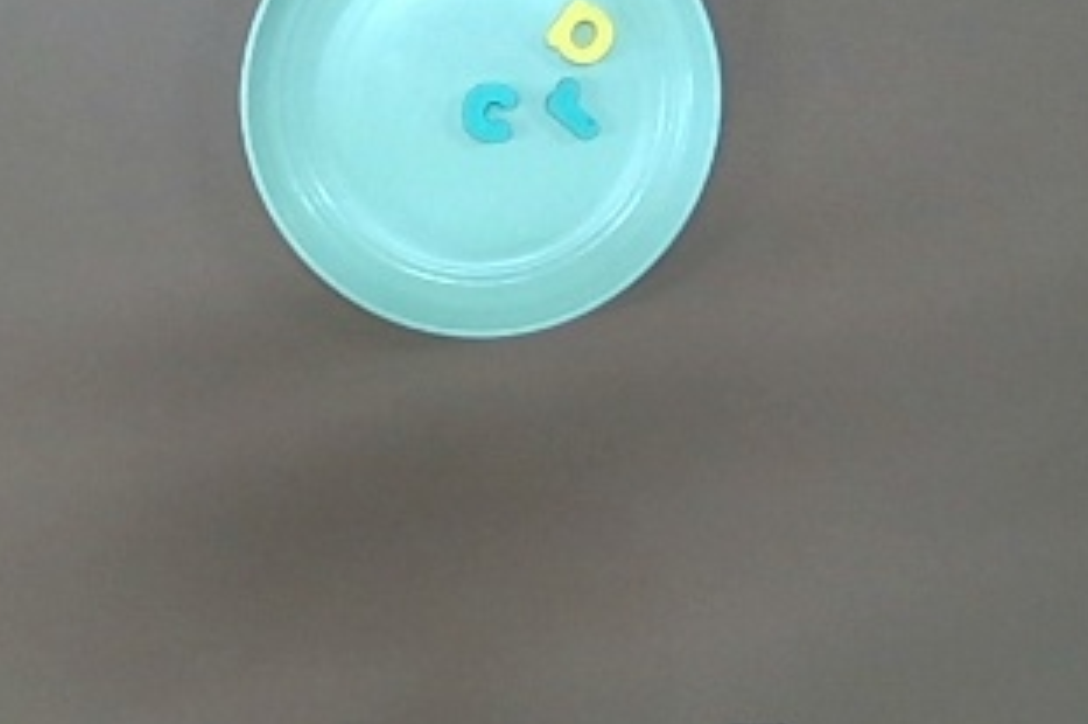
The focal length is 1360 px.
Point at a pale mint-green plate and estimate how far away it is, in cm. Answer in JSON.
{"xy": [463, 211], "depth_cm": 58.5}
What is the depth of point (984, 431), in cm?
61.3
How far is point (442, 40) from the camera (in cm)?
57.1
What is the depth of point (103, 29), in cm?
57.2
